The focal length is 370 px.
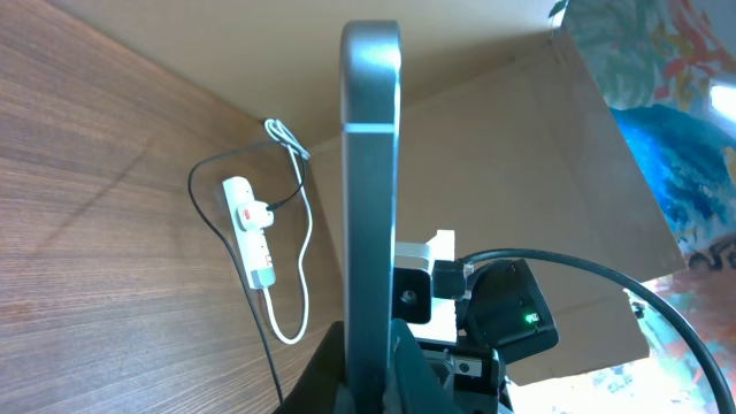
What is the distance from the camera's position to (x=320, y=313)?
33.21 inches

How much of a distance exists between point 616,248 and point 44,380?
98.8 centimetres

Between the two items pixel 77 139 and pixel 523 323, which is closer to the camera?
pixel 523 323

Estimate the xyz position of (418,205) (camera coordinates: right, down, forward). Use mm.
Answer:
(131, -7, 993)

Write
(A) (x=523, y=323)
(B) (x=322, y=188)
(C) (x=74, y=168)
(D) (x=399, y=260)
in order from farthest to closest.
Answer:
(B) (x=322, y=188), (C) (x=74, y=168), (A) (x=523, y=323), (D) (x=399, y=260)

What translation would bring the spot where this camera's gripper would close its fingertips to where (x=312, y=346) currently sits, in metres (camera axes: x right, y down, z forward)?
(-0.115, 0.251, 0.668)

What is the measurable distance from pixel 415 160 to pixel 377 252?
959 mm

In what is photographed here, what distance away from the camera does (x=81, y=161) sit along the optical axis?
16.77 inches

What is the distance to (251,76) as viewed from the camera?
72.9cm

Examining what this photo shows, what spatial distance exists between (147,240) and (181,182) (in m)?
0.126

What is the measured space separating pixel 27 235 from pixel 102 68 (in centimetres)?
26.6

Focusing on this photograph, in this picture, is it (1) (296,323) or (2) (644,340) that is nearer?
(1) (296,323)

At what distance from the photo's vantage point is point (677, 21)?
2.112 m

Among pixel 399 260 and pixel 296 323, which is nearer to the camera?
pixel 399 260

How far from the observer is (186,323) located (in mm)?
488

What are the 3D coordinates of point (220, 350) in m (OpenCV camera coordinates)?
(-0.211, 0.202, 0.525)

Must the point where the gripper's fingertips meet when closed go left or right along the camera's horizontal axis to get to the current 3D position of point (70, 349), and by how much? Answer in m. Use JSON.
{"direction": "left", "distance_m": 0.282}

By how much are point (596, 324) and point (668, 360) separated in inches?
64.83

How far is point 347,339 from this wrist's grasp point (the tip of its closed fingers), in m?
0.028

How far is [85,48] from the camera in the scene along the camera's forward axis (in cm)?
48.5

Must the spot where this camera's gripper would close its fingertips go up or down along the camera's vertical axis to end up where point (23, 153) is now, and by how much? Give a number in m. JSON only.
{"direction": "up", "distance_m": 0.088}

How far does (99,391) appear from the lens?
0.361 metres

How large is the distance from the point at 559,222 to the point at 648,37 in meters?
2.016

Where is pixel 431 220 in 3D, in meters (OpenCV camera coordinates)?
(0.165, 0.032, 0.976)

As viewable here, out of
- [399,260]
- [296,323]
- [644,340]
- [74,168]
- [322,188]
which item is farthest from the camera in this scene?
[322,188]

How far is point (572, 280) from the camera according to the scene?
854mm

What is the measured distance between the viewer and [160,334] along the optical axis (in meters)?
0.446
